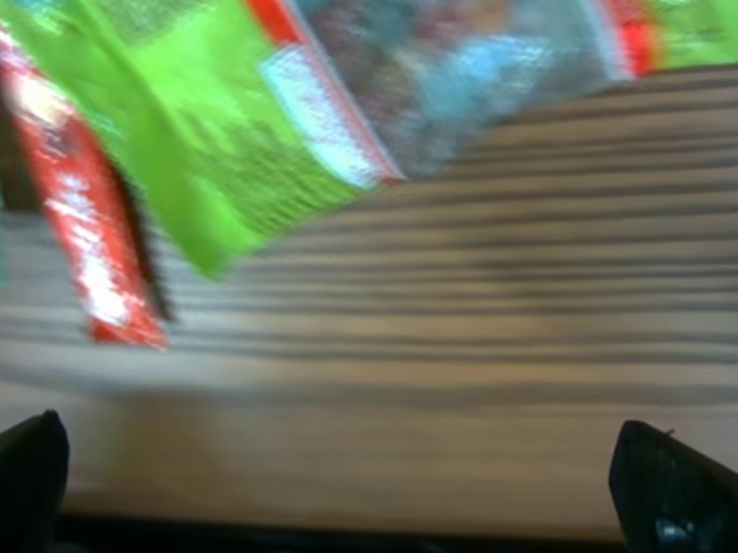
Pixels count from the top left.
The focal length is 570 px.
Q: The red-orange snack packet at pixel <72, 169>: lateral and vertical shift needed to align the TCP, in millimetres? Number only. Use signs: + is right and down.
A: (-94, -12)
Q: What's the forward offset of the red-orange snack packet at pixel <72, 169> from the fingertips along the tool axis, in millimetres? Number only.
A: 115
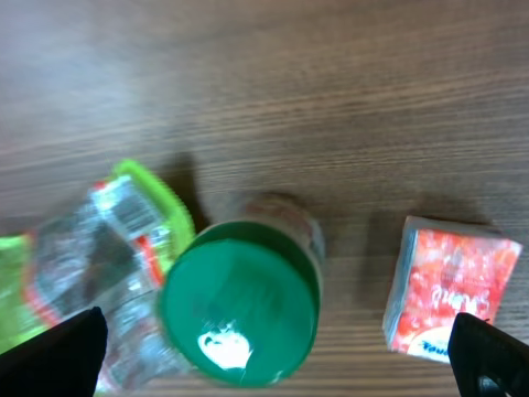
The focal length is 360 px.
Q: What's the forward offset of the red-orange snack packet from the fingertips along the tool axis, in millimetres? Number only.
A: 78
